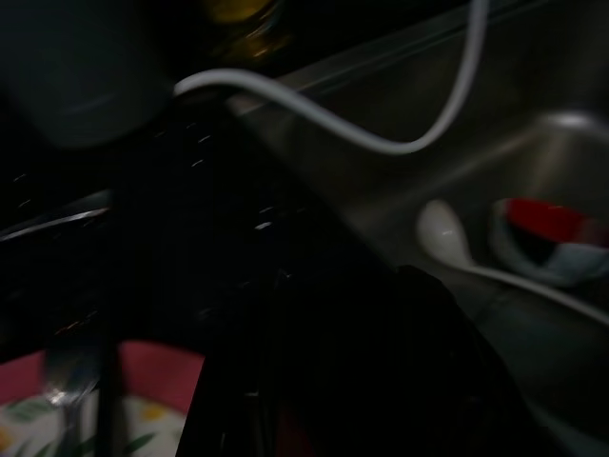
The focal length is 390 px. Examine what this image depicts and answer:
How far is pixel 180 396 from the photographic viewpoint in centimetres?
13.7

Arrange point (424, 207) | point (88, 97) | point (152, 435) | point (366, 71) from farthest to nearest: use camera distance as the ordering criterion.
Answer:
point (424, 207) > point (366, 71) > point (88, 97) > point (152, 435)

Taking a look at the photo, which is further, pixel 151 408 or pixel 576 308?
pixel 576 308

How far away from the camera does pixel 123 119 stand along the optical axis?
0.27 meters

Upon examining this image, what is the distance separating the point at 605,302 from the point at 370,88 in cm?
31.2

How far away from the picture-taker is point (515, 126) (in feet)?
1.71

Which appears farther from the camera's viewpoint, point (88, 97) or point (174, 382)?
point (88, 97)

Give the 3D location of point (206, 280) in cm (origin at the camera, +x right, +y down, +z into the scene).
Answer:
(-4.6, 2.5, 18.4)

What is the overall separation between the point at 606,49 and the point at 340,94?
354 mm

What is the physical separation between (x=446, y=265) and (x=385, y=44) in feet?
0.79

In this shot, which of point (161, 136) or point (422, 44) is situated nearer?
point (161, 136)

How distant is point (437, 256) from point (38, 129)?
1.241 ft

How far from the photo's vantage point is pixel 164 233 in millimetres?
210

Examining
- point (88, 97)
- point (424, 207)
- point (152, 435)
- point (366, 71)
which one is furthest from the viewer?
point (424, 207)

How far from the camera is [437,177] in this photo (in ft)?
1.59

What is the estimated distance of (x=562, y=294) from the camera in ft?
1.23

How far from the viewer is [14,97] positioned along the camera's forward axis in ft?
0.80

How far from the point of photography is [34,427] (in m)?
0.14

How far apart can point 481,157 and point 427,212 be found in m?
0.14

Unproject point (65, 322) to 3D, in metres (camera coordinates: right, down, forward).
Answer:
(-0.108, 0.043, 0.174)

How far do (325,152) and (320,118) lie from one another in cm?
4.2

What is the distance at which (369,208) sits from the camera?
45.6cm

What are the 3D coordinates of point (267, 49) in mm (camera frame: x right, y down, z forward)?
(-32, -164, 352)
